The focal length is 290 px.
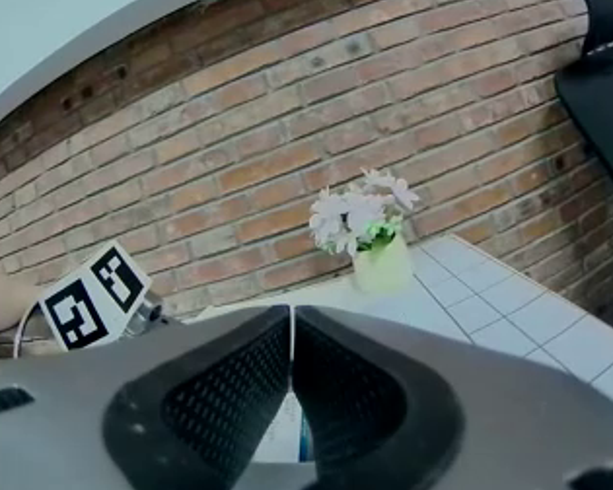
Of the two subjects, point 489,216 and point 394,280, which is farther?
point 489,216

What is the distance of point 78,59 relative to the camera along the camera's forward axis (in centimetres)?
48.4

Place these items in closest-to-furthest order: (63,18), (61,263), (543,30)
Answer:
1. (63,18)
2. (543,30)
3. (61,263)

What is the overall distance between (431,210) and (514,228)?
0.222 meters

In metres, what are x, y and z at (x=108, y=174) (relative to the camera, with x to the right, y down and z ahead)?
(-0.498, -0.156, 0.630)

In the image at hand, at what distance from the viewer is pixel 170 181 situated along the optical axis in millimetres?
629

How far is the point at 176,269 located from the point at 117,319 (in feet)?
1.624

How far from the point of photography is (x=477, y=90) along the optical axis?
0.544 meters

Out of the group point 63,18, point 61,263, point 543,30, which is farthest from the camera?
point 61,263

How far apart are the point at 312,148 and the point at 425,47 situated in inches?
13.43

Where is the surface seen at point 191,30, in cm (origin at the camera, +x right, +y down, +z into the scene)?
(-26.6, -48.3, 52.3)

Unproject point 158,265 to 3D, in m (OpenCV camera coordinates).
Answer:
(-0.361, 0.063, 0.689)

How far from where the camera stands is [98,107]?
1.910 feet

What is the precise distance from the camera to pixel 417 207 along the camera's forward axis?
0.623 m

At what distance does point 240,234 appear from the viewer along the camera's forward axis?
65.5 cm

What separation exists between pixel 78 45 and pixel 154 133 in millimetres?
274

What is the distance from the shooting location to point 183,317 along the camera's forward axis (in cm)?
72.5

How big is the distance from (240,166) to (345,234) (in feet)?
0.923

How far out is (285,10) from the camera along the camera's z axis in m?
0.506

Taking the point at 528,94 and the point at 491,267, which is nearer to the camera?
the point at 491,267

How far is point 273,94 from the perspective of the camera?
0.564 m

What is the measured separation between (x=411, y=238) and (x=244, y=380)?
0.617m

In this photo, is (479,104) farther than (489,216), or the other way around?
(489,216)
